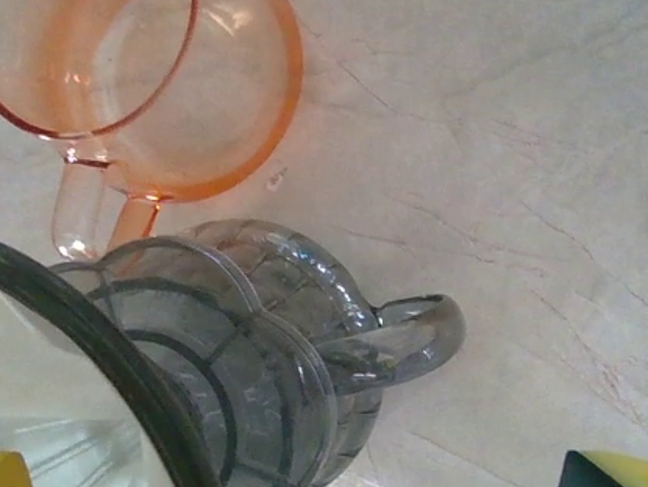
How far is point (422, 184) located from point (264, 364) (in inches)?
4.67

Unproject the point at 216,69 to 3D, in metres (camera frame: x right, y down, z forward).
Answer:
(-0.045, -0.072, 0.252)

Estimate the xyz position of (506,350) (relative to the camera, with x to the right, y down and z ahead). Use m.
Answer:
(0.069, 0.040, 0.235)

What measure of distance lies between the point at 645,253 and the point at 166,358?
0.17m

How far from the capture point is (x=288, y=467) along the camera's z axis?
147 mm

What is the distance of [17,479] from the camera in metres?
0.09

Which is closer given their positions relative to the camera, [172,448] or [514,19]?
[172,448]

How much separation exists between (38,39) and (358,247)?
15.1 cm

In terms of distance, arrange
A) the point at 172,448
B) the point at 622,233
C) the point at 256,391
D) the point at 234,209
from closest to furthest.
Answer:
the point at 172,448
the point at 256,391
the point at 622,233
the point at 234,209

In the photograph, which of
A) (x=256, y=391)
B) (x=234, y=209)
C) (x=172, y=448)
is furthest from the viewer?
(x=234, y=209)

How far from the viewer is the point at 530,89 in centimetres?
23.3

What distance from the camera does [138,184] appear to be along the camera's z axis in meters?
0.26

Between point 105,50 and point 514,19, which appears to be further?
point 105,50

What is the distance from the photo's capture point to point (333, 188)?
0.24 meters

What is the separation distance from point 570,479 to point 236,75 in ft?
0.67

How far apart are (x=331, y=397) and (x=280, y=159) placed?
0.12m

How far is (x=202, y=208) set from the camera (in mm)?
253

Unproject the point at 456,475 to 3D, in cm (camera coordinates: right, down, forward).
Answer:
(5.1, 9.0, 23.9)

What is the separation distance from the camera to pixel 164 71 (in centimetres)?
25.5

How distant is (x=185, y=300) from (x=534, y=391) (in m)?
0.15

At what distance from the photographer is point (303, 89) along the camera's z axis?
0.809 feet

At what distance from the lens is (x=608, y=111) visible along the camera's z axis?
229mm

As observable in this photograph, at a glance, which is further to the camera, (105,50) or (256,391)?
(105,50)
